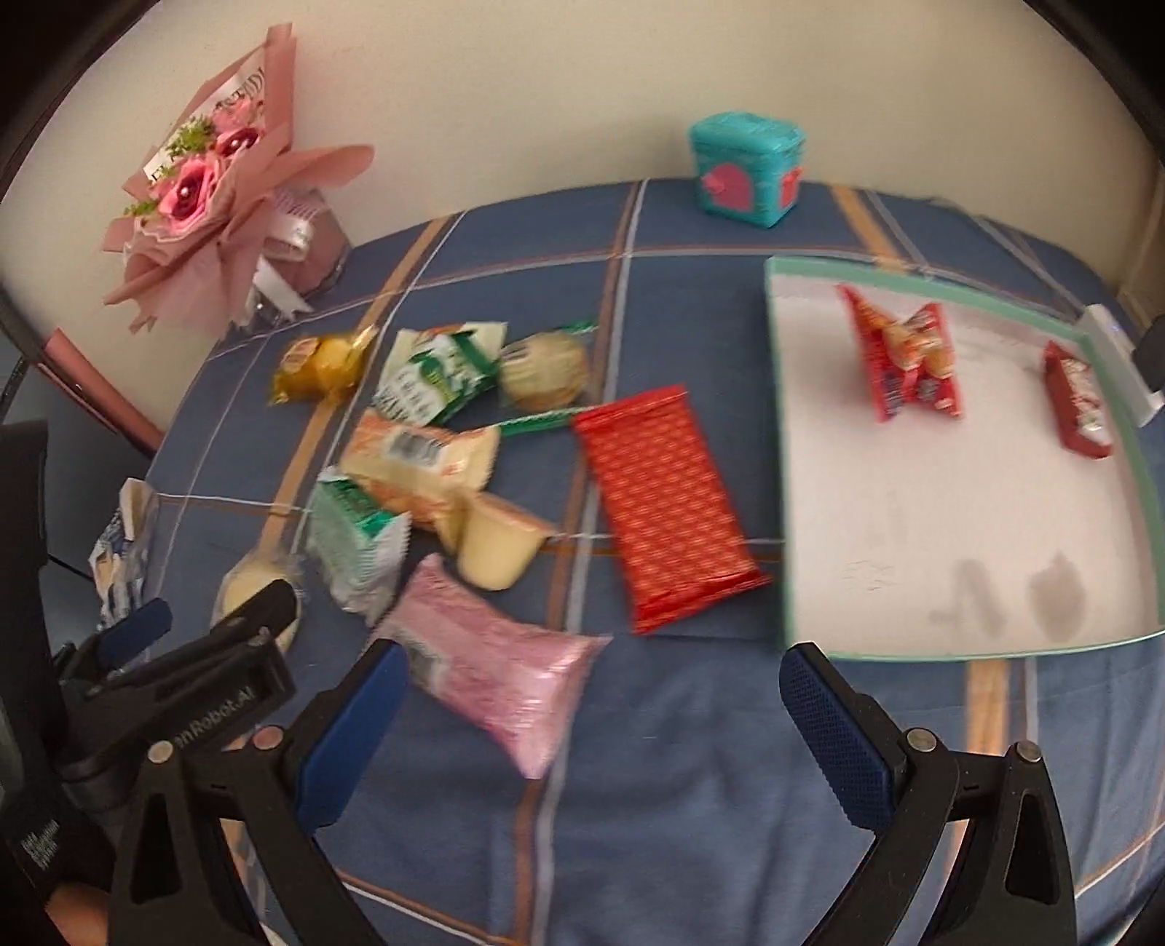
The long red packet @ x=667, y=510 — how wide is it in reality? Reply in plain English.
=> I'd put it at 2.2 in.
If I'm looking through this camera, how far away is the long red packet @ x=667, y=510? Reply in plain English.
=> Its depth is about 7.9 in.
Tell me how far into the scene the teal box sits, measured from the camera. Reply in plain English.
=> Roughly 9.8 in from the viewpoint.
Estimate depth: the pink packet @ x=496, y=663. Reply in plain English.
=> Roughly 6.4 in from the viewpoint.
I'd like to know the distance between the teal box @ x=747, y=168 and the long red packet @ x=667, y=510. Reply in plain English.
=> ~10.9 in
